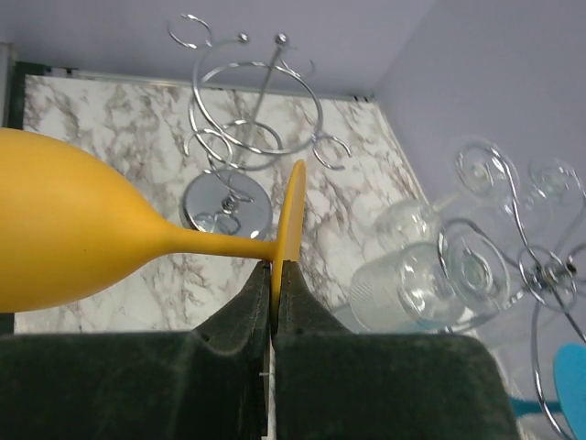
- camera-nearest of pixel [422, 104] and pixel [153, 119]: pixel [153, 119]
- pixel [293, 52] observed depth (cm): 74.4
- pixel [339, 229] depth (cm): 65.0
- farthest of pixel [124, 184] and pixel [437, 31]: pixel [437, 31]
- pixel [323, 180] camera distance (cm): 69.3
